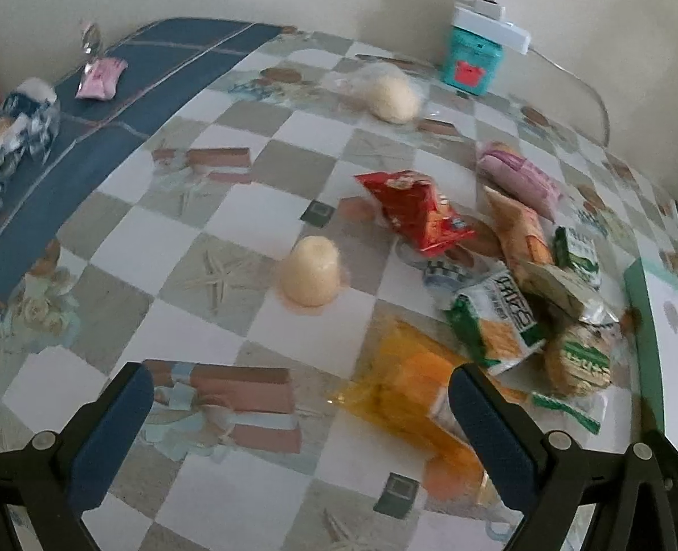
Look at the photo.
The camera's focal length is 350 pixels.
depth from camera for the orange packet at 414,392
16.3 centimetres, roughly.

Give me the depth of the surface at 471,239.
Roughly 28.2 centimetres from the viewpoint.

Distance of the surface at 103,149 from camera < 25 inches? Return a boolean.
true

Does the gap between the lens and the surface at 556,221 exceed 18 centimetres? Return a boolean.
true

